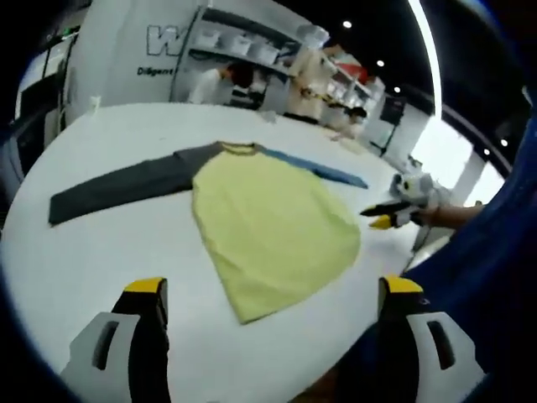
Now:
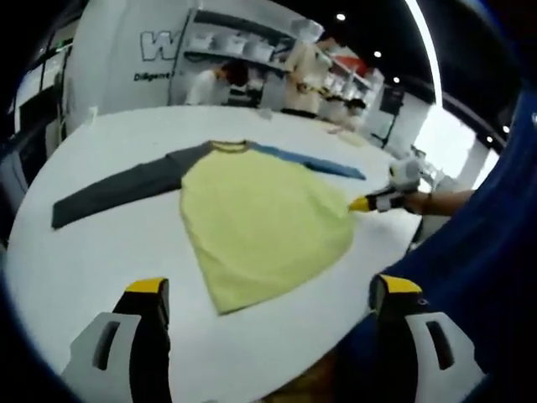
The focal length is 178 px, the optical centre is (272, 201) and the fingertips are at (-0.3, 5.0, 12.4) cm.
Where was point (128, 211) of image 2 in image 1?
[136, 210]
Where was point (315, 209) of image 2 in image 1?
[324, 217]
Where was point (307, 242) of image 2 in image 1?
[318, 250]
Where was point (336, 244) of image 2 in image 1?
[345, 253]
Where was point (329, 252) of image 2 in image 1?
[339, 260]
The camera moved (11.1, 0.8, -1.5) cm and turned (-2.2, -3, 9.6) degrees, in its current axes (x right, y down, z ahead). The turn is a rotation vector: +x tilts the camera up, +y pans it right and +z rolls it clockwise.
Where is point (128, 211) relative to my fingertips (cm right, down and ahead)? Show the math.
Match in image 1: (136, 210)
Lens distortion: too large to triangulate
Depth by eye ≈ 22.8 cm
Right of the camera ≈ -24.3 cm
Down from the camera ≈ 1.7 cm
From the fingertips = (right, down, depth) - fingertips = (-24.3, 1.7, 22.8) - (-0.3, 5.0, 12.4) = (-24.0, -3.3, 10.4) cm
If I closed now, would that point be between the fingertips? no
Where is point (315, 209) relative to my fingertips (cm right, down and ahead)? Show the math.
Match in image 1: (324, 217)
Lens distortion: too large to triangulate
Depth by eye ≈ 37.2 cm
Right of the camera = (x - centre x) · depth / focal length = (315 - 272) · 37.2 / 178 = 9.0 cm
Down from the camera = (y - centre y) · depth / focal length = (209 - 201) · 37.2 / 178 = 1.7 cm
From the fingertips = (right, down, depth) - fingertips = (9.0, 1.7, 37.2) - (-0.3, 5.0, 12.4) = (9.3, -3.3, 24.8) cm
If I closed now, would that point be between the fingertips? no
